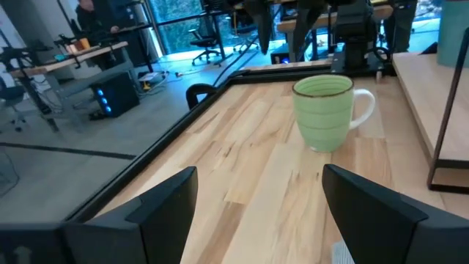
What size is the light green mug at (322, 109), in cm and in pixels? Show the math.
Real span ≈ 10.4 cm
Edge pixels: (300, 132), (352, 80)
Span in pixels = sqrt((352 - 300)^2 + (132 - 80)^2) = 74 px
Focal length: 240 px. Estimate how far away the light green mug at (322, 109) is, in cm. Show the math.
Distance from the camera = focal length * real span / span in pixels = 240 * 10.4 / 74 = 33.7 cm
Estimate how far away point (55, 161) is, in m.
2.417
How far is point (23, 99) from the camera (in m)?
3.481
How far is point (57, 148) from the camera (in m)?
2.709
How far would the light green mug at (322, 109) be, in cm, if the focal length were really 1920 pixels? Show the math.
Distance from the camera = focal length * real span / span in pixels = 1920 * 10.4 / 74 = 269.8 cm
